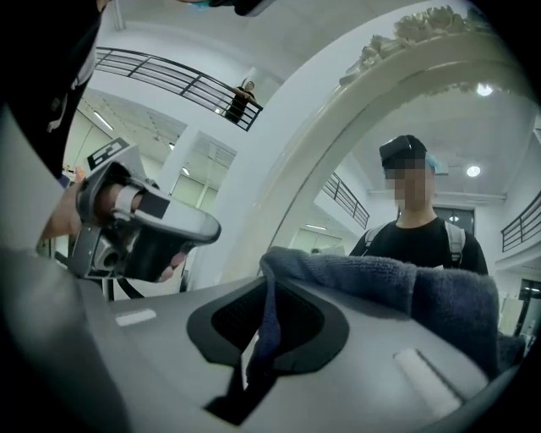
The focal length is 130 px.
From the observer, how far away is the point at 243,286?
8.7 cm

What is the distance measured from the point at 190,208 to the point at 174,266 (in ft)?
0.24

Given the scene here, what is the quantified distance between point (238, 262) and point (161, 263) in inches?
3.67

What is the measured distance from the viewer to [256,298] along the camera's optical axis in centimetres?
8.9

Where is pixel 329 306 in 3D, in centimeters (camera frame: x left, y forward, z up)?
(-3.4, 6.3, -5.5)

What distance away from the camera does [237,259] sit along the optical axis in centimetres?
16.4

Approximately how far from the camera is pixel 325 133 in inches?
5.26

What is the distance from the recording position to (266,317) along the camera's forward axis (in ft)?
0.32

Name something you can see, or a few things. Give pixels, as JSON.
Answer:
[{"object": "cloth", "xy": [372, 278]}]

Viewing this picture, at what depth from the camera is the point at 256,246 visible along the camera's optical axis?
165 millimetres

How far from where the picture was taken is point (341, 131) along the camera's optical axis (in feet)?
0.44

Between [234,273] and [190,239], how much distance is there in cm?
8.4

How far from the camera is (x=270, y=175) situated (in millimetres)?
170

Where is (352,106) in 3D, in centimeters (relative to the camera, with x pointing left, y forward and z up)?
(-9.8, 11.2, 13.0)

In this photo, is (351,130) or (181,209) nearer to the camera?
(181,209)

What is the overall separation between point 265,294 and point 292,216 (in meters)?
0.10

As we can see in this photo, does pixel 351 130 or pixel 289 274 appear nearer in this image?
pixel 289 274
